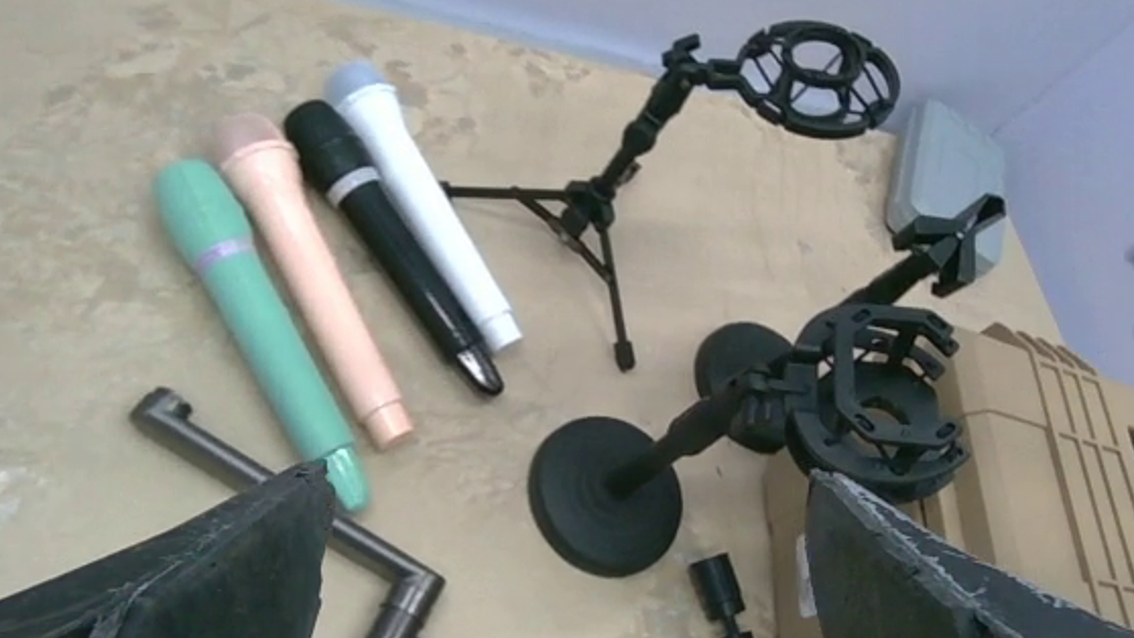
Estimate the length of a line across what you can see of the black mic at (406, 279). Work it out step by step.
True size ≈ 22.1 cm
Endpoints: (300, 107), (473, 387)
Size in pixels = √((473 − 300)² + (387 − 107)²) = 329 px
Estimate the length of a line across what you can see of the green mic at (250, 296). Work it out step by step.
True size ≈ 23.2 cm
Endpoints: (173, 165), (369, 498)
Size in pixels = √((369 − 173)² + (498 − 165)²) = 386 px
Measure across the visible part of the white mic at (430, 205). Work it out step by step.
True size ≈ 23.0 cm
Endpoints: (343, 66), (515, 339)
Size in pixels = √((515 − 343)² + (339 − 66)²) = 323 px
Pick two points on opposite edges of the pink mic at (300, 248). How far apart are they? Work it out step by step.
True size ≈ 23.2 cm
Endpoints: (235, 116), (397, 442)
Size in pixels = √((397 − 235)² + (442 − 116)²) = 364 px
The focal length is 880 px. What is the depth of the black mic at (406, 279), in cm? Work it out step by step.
Distance from the camera = focal length × true size / size in pixels = 880 × 22.1 / 329 = 59.1 cm
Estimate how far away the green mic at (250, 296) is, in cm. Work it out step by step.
Distance from the camera = focal length × true size / size in pixels = 880 × 23.2 / 386 = 52.9 cm
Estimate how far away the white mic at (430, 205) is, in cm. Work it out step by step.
Distance from the camera = focal length × true size / size in pixels = 880 × 23.0 / 323 = 62.7 cm
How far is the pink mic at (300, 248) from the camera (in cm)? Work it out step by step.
Distance from the camera = focal length × true size / size in pixels = 880 × 23.2 / 364 = 56.1 cm
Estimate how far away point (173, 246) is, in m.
0.537
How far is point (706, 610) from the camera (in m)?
0.579
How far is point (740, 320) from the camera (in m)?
0.734
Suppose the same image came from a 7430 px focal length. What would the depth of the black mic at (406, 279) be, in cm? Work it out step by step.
Distance from the camera = focal length × true size / size in pixels = 7430 × 22.1 / 329 = 499.1 cm
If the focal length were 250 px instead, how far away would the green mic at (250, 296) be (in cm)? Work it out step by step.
Distance from the camera = focal length × true size / size in pixels = 250 × 23.2 / 386 = 15.0 cm
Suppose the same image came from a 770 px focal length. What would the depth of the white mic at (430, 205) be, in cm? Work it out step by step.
Distance from the camera = focal length × true size / size in pixels = 770 × 23.0 / 323 = 54.8 cm
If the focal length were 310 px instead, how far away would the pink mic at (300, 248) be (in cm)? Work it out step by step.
Distance from the camera = focal length × true size / size in pixels = 310 × 23.2 / 364 = 19.8 cm
